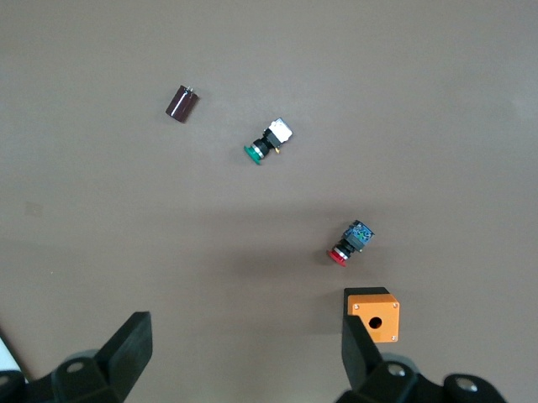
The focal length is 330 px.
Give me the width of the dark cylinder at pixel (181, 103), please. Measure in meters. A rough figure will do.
About 0.03 meters
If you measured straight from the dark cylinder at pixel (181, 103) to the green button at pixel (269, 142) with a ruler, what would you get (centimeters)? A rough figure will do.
About 15 centimeters
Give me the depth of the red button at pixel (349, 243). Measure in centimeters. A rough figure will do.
About 55 centimeters
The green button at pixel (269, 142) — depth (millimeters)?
About 522 millimeters
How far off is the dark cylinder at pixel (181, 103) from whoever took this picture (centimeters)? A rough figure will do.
About 51 centimeters
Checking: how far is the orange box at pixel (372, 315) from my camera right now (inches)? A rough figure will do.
About 21 inches
